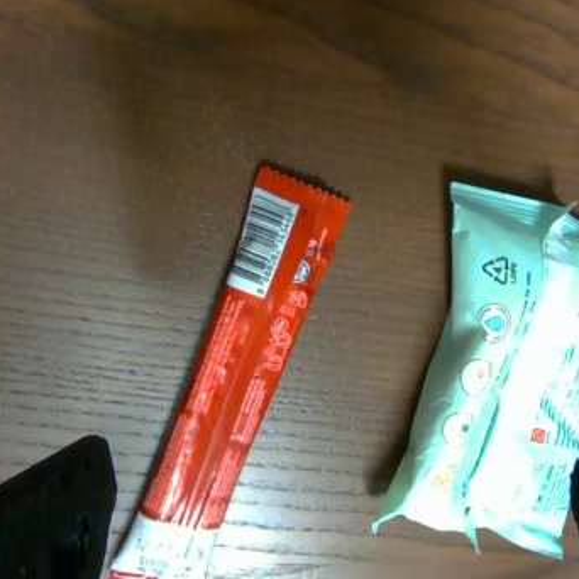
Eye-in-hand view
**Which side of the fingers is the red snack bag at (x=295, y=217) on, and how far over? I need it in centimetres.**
left: 1.4 centimetres

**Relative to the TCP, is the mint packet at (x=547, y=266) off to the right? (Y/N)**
Y

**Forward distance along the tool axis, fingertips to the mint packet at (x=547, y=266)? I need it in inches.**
about 3.8 inches

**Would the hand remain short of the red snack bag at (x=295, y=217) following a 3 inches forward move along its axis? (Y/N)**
Y

